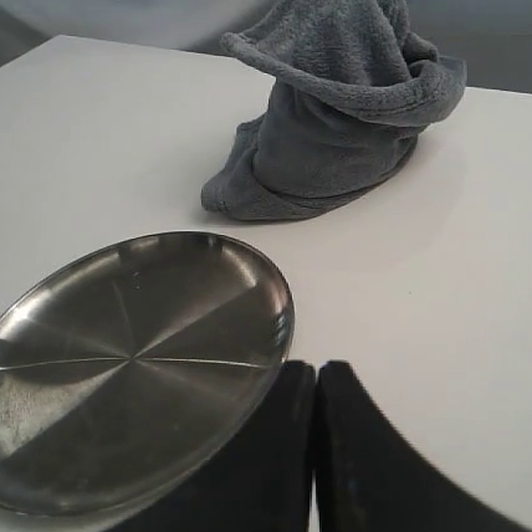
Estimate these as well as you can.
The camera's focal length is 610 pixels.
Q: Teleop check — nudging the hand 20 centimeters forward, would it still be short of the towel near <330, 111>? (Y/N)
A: Y.
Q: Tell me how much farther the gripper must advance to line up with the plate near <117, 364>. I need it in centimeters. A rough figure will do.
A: 31
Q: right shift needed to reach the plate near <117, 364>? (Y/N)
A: N.
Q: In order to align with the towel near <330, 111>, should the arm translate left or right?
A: right
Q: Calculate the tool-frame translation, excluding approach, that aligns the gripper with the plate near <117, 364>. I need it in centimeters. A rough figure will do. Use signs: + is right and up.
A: (-14, -16)
